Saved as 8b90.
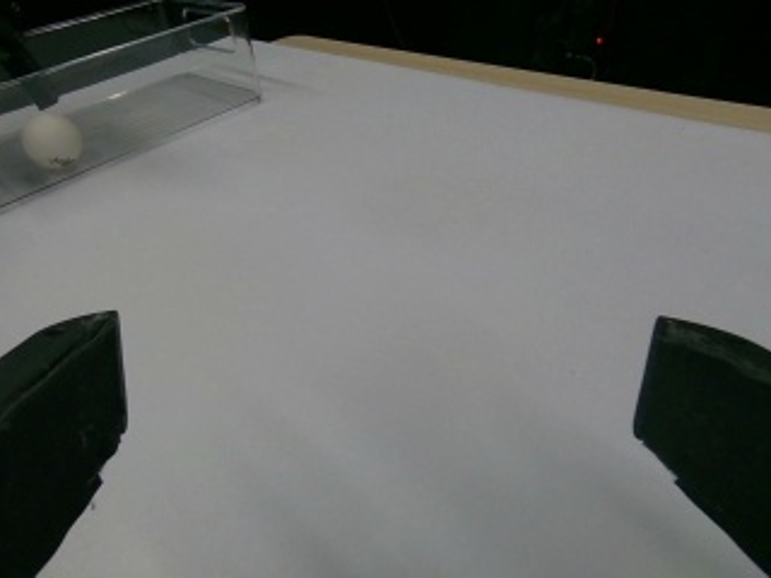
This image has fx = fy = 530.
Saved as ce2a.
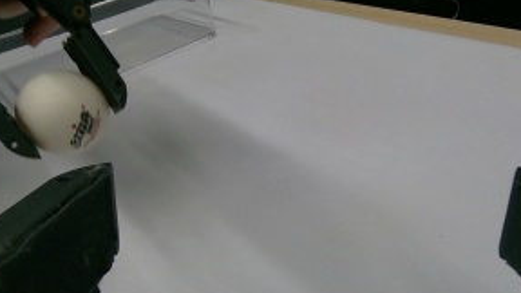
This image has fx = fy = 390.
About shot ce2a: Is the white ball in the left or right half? left
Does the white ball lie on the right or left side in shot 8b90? left
